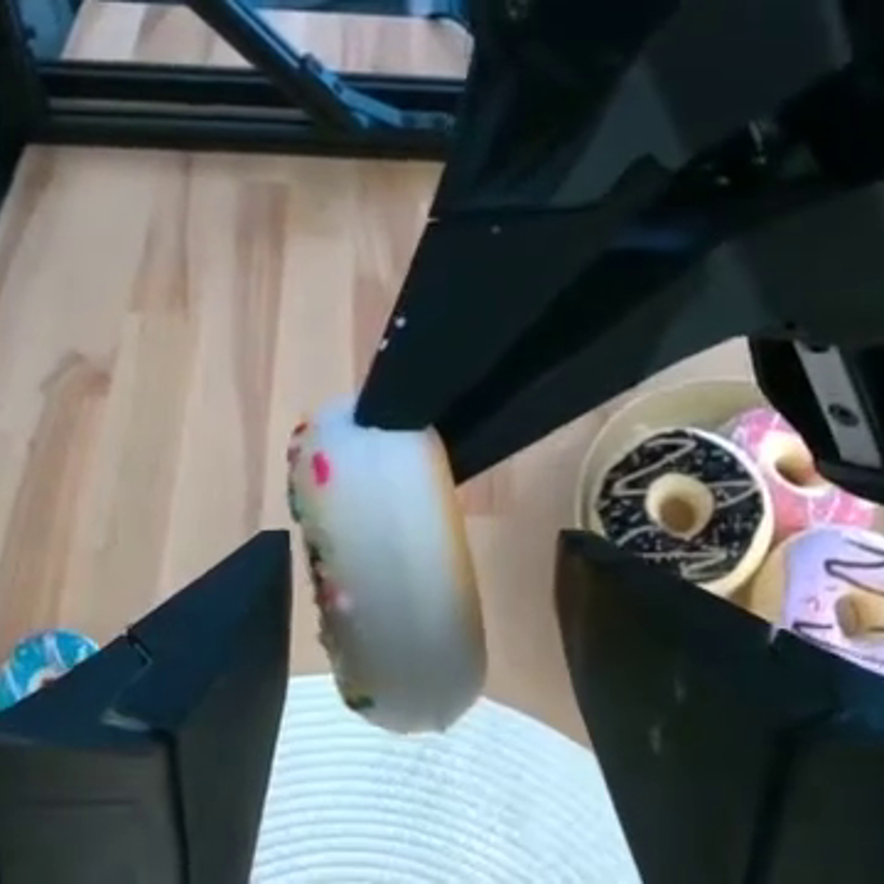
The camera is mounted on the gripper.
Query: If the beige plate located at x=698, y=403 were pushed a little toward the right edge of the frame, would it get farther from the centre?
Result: Yes
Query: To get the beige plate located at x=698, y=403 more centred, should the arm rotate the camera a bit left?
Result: No
